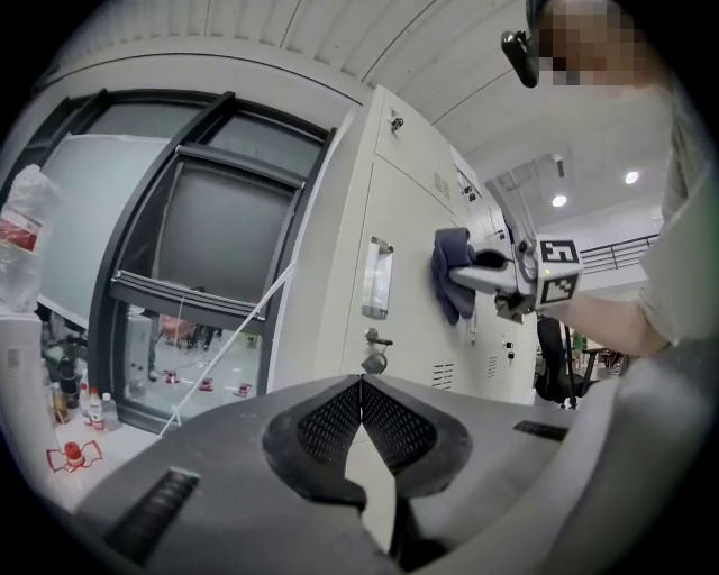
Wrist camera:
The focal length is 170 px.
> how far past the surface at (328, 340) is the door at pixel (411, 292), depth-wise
78 mm
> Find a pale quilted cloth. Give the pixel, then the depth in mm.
I can't find the pale quilted cloth in this picture.
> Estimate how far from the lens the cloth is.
228 mm
